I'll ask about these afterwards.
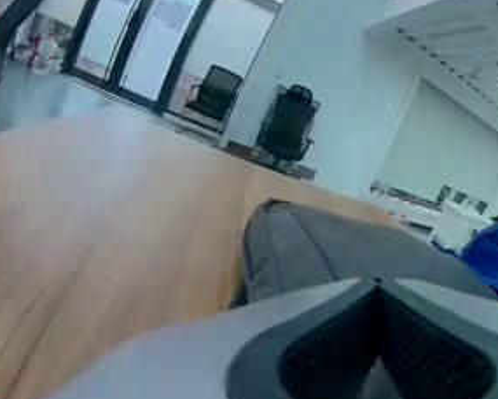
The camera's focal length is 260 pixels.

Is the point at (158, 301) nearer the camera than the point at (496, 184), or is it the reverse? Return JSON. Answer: {"result": "point at (158, 301)"}
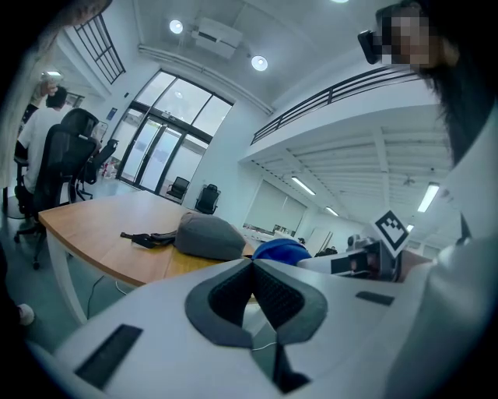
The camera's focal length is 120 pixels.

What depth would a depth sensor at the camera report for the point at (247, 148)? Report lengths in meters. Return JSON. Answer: {"result_m": 3.84}
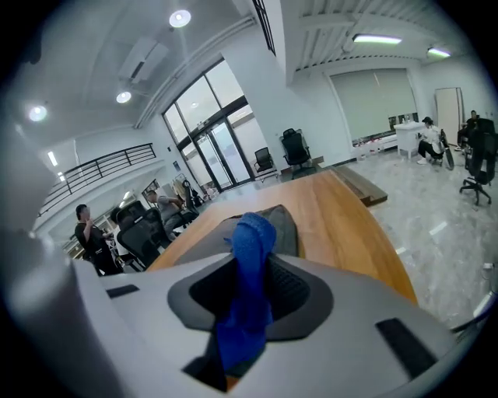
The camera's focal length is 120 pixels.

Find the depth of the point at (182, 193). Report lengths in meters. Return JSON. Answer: {"result_m": 4.60}
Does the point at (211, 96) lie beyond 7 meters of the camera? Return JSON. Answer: {"result": false}
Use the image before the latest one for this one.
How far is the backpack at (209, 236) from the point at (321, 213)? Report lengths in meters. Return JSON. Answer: {"result_m": 7.07}
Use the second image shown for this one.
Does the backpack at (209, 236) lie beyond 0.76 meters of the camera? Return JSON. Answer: {"result": false}
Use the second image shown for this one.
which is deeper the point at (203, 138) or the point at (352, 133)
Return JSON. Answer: {"result": "point at (203, 138)"}
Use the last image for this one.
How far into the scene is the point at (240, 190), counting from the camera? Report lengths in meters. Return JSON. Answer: {"result_m": 3.98}
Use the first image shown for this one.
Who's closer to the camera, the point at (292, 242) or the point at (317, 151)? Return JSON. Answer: {"result": "point at (292, 242)"}
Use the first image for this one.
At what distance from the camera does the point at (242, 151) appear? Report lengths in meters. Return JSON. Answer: {"result_m": 3.74}
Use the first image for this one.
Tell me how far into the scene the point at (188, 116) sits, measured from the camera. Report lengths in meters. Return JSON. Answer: {"result_m": 3.85}
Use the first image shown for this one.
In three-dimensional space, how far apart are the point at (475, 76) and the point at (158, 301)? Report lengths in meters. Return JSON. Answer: {"result_m": 4.48}
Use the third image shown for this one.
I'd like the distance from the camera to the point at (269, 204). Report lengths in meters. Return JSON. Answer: {"result_m": 0.60}
